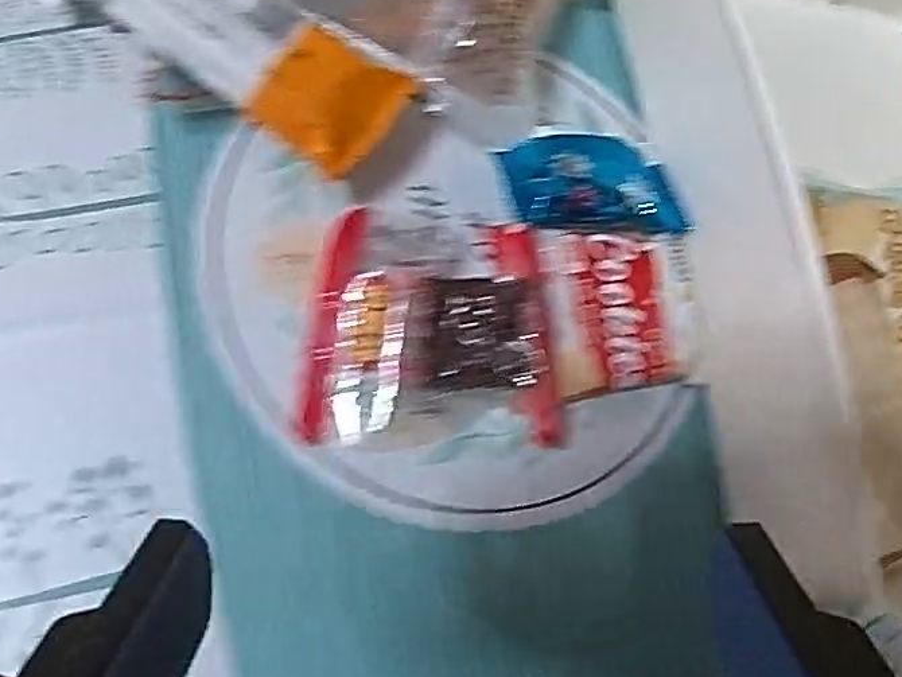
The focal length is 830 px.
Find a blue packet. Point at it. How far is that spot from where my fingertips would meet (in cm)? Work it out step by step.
Where the fingertips would meet: at (445, 541), depth ≈ 13.1 cm
Blue packet: at (588, 186), depth ≈ 30.8 cm
Ahead = object depth - fingertip depth = 30.8 - 13.1 = 17.7 cm
Right of the fingertips ≈ 5.4 cm
Down from the fingertips ≈ -8.7 cm
Total distance = sqrt(ahead^2 + right^2 + down^2) = sqrt(17.7^2 + 5.4^2 + (-8.7)^2) = 20.4 cm
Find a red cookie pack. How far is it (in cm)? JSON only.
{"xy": [615, 321], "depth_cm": 30.7}
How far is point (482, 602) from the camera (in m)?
0.279
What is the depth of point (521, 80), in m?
0.302
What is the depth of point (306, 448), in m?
0.276
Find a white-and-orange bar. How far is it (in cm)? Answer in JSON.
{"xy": [265, 51], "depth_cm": 26.5}
